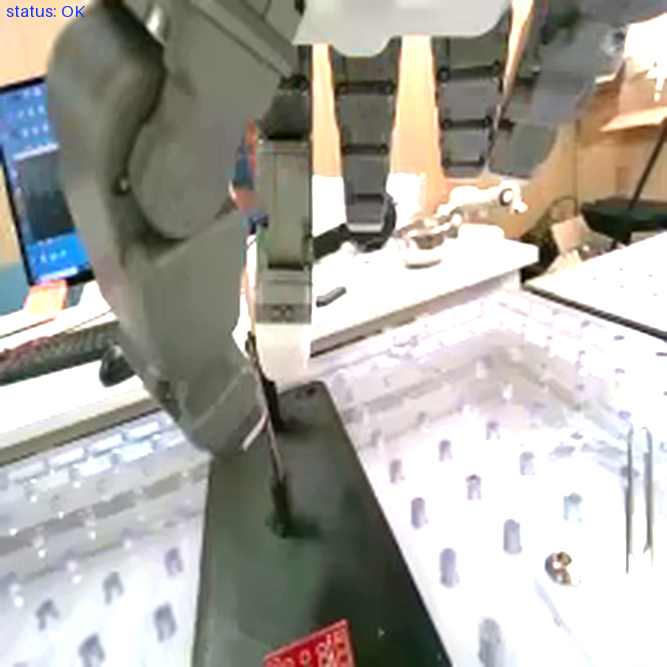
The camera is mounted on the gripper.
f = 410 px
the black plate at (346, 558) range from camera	0.136 m
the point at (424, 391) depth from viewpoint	0.236 m
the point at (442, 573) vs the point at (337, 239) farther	The point at (337, 239)
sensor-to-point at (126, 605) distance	0.153 m
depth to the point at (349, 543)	0.142 m
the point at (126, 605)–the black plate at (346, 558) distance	0.087 m
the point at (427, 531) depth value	0.152 m
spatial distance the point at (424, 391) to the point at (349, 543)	0.108 m
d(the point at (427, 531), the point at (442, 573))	0.017 m
